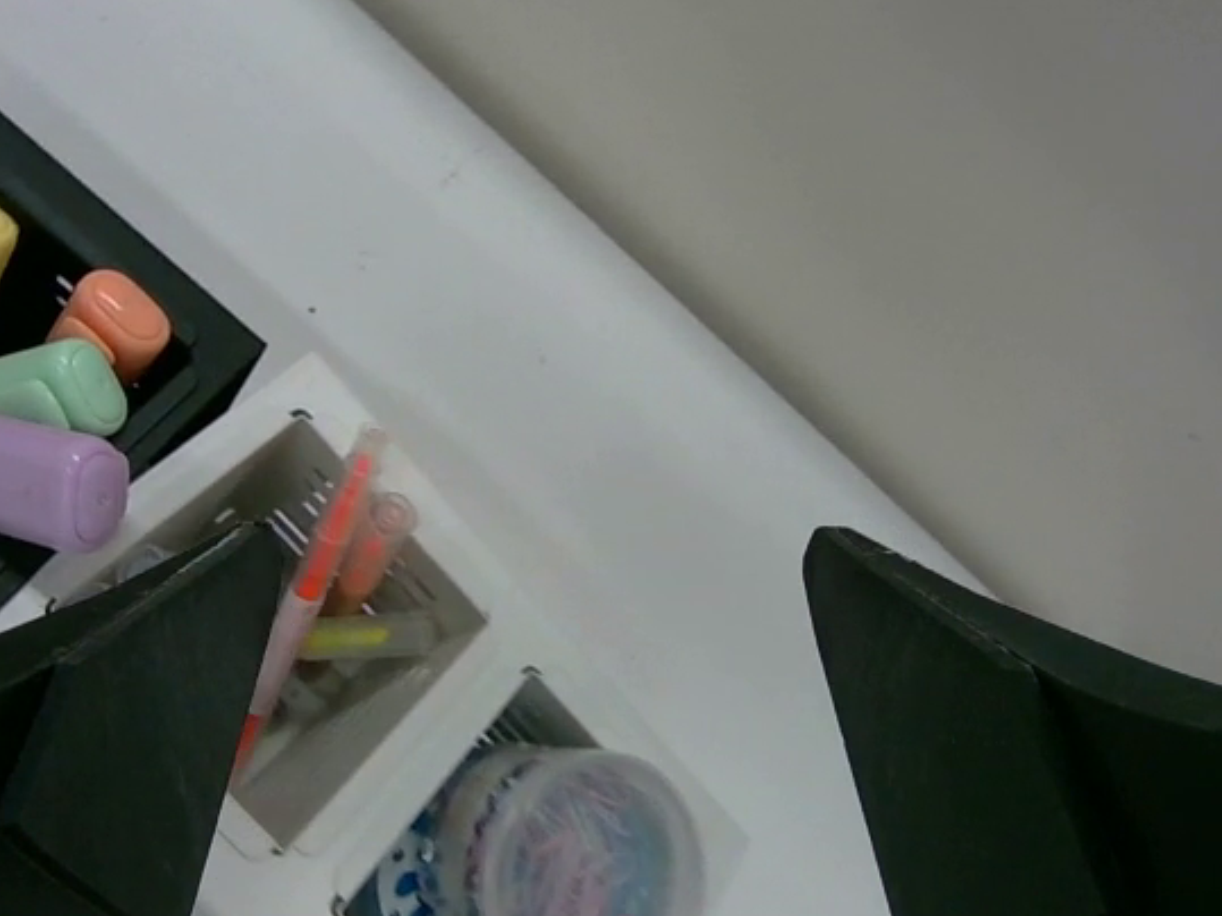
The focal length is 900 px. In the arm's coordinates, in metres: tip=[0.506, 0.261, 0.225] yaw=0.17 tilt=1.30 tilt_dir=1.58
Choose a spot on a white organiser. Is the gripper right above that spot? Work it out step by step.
White organiser: pixel (309, 826)
Going straight down, the gripper lands at: (321, 647)
Offset right in the image ~ -0.009 m
Offset up in the image ~ -0.045 m
Image right, in the arm's axes = (cos(yaw), sin(yaw)) = (cos(0.17), sin(0.17)) = (0.986, 0.169)
Image up, in the arm's axes = (-sin(yaw), cos(yaw)) = (-0.169, 0.986)
Move = offset right * image right + offset up * image up = -0.009 * (0.986, 0.169) + (-0.045) * (-0.169, 0.986) = (-0.001, -0.046) m
New position = tip + move = (0.506, 0.261) + (-0.001, -0.046) = (0.505, 0.215) m
Distance to move = sqrt((-0.001)**2 + (-0.046)**2) = 0.046 m
Lined up (within 0.02 m)? 0.046 >= 0.02, so no
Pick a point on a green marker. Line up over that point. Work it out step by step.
Green marker: pixel (57, 384)
Going straight down, the gripper lands at: (321, 647)
Offset right in the image ~ -0.077 m
Offset up in the image ~ 0.043 m
Image right, in the arm's axes = (cos(yaw), sin(yaw)) = (cos(0.17), sin(0.17)) = (0.986, 0.169)
Image up, in the arm's axes = (-sin(yaw), cos(yaw)) = (-0.169, 0.986)
Move = offset right * image right + offset up * image up = -0.077 * (0.986, 0.169) + 0.043 * (-0.169, 0.986) = (-0.083, 0.029) m
New position = tip + move = (0.506, 0.261) + (-0.083, 0.029) = (0.423, 0.290) m
Distance to move = sqrt((-0.083)**2 + 0.029**2) = 0.088 m
Already lined up (within 0.02 m)? 0.088 >= 0.02, so no
